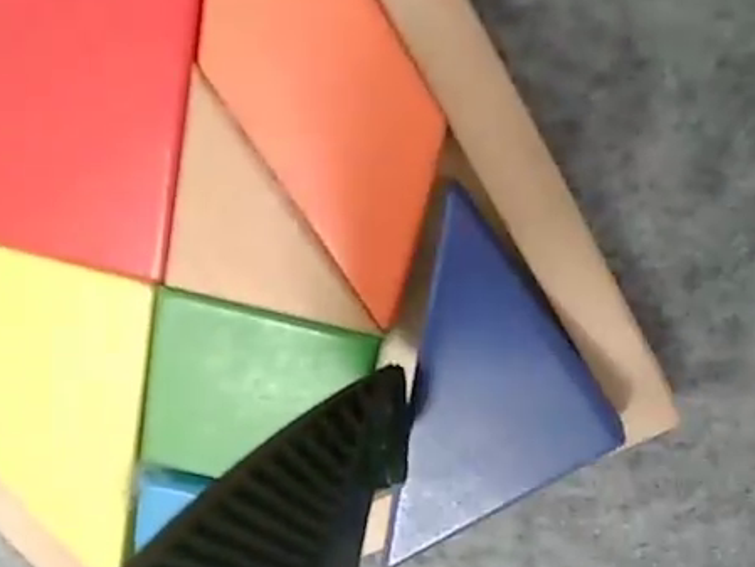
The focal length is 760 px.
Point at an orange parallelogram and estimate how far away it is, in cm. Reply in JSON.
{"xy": [313, 88], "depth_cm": 10.8}
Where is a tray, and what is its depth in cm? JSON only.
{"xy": [481, 79], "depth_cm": 10.7}
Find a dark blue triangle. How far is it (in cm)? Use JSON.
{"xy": [490, 374], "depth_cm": 11.6}
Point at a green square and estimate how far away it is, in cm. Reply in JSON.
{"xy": [246, 382], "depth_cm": 12.7}
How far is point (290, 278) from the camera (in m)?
0.121
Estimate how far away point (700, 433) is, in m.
0.138
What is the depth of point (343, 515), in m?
0.096
